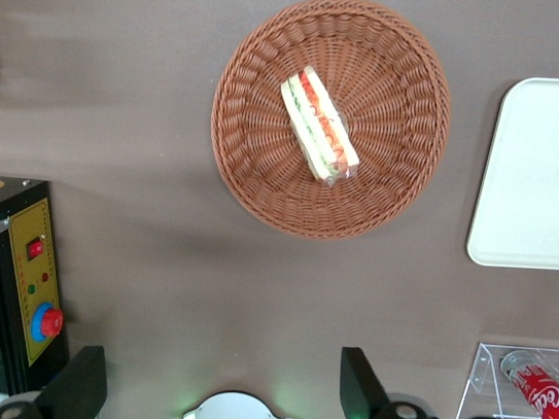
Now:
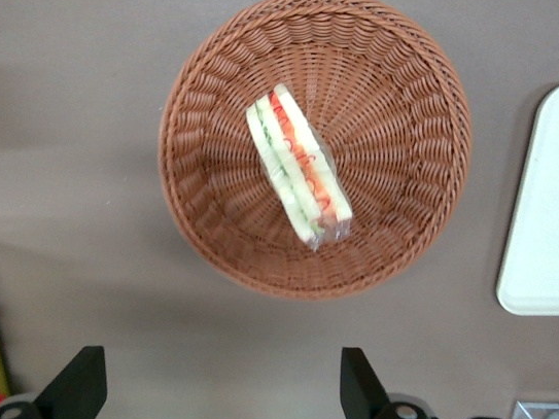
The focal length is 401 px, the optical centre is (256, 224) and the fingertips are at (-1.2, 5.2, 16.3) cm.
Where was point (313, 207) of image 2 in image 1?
[331, 155]
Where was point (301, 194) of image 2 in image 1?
[322, 145]
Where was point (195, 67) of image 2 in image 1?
[247, 48]
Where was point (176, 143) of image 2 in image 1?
[226, 106]
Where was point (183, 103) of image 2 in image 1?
[235, 75]
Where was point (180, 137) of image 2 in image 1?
[229, 102]
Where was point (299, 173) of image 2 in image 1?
[320, 131]
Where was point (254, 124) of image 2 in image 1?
[287, 95]
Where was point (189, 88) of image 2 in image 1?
[241, 63]
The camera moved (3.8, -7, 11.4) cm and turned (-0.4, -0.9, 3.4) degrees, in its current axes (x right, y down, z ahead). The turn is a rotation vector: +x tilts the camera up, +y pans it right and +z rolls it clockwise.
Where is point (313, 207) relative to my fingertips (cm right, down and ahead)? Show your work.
Same point in image 1: (331, 155)
Lens distortion: small
Without the rotation = (331, 155) rotated by (0.4, 0.9, -3.4) degrees = (333, 147)
Parallax in y = 147 - 207 = -60 px
Pixels from centre = 147 - 224 = -77 px
Depth = (focal length * move down - pixels from centre * move ahead) / parallax = (401 * (-7) - (-77) * 11.4) / (-60) = (-2807 - (-877.8)) / (-60) = -1929.2 / (-60) = 32.2 cm
Right of the camera = (x - centre x) * depth / focal length = (313 - 256) * 32.2 / 401 = 4.6 cm
Down from the camera = (y - centre y) * depth / focal length = (207 - 224) * 32.2 / 401 = -1.4 cm
Offset = (right, down, depth) - fingertips = (4.6, -1.4, 32.2) - (-1.2, 5.2, 16.3) = (5.8, -6.6, 15.9) cm
Between the fingers? no
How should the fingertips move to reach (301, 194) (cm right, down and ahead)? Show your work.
Same point in image 1: (322, 145)
Lens distortion: small
Without the rotation = (322, 145) rotated by (0.4, 0.9, -3.4) degrees = (324, 138)
Parallax in y = 138 - 194 = -56 px
Pixels from centre = 138 - 224 = -86 px
Depth = (focal length * move down - pixels from centre * move ahead) / parallax = (401 * (-7) - (-86) * 11.4) / (-56) = (-2807 - (-980.4)) / (-56) = -1826.6 / (-56) = 32.6 cm
Right of the camera = (x - centre x) * depth / focal length = (301 - 256) * 32.6 / 401 = 3.7 cm
Down from the camera = (y - centre y) * depth / focal length = (194 - 224) * 32.6 / 401 = -2.4 cm
Offset = (right, down, depth) - fingertips = (3.7, -2.4, 32.6) - (-1.2, 5.2, 16.3) = (4.9, -7.6, 16.3) cm
Between the fingers? no
